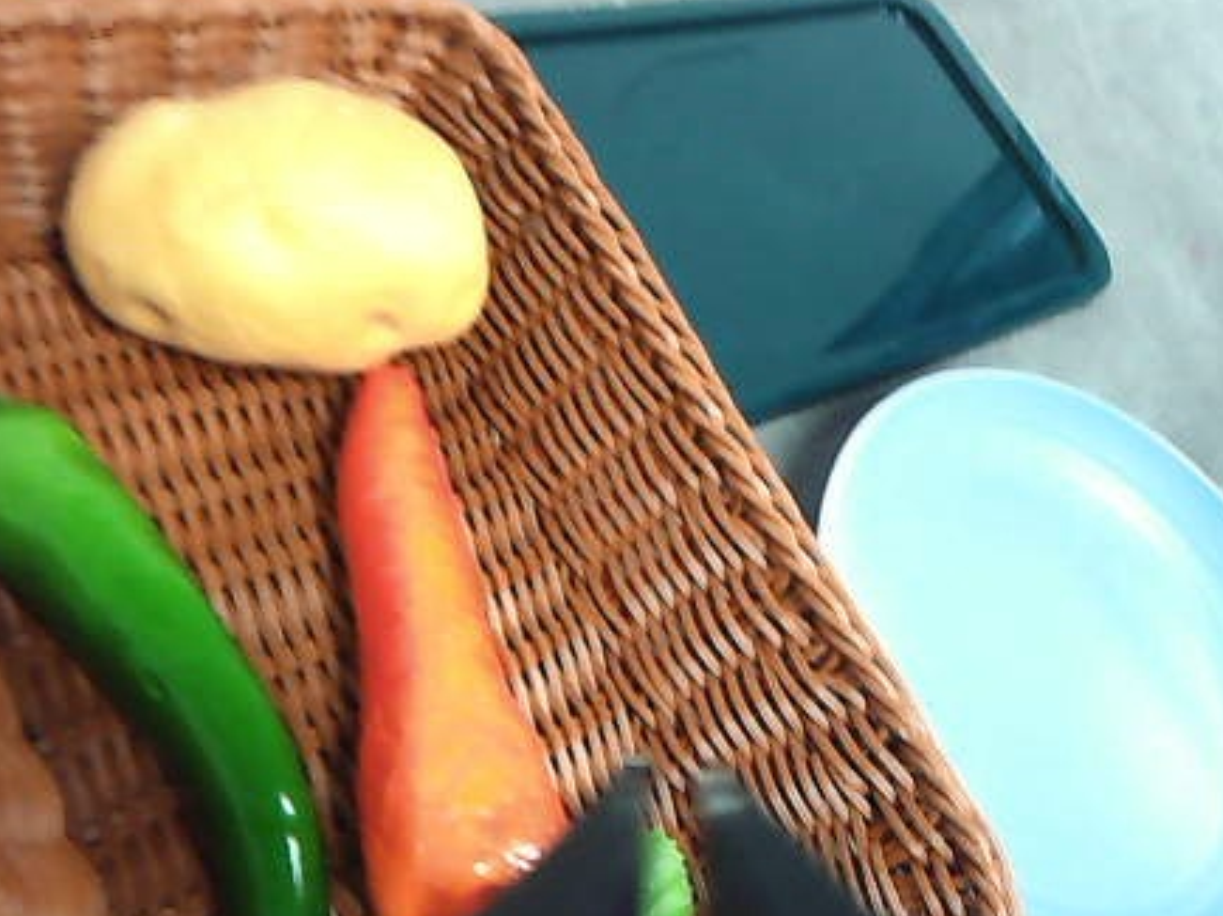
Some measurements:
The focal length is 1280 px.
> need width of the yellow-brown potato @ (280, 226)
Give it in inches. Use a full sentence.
Edge to edge, the yellow-brown potato @ (280, 226) spans 2.6 in.
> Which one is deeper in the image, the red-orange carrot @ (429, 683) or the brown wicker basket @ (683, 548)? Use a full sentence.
For the brown wicker basket @ (683, 548) versus the red-orange carrot @ (429, 683), the deeper object is the brown wicker basket.
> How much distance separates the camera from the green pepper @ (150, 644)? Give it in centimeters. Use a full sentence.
The distance between the lens and the green pepper @ (150, 644) is 25.1 cm.
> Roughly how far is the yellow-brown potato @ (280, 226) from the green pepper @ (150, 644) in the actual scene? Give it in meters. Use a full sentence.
Taking depth into account, the yellow-brown potato @ (280, 226) and the green pepper @ (150, 644) are 0.094 m apart.
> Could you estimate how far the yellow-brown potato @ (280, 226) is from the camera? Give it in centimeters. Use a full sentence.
The yellow-brown potato @ (280, 226) has a depth from the camera of 27.7 cm.
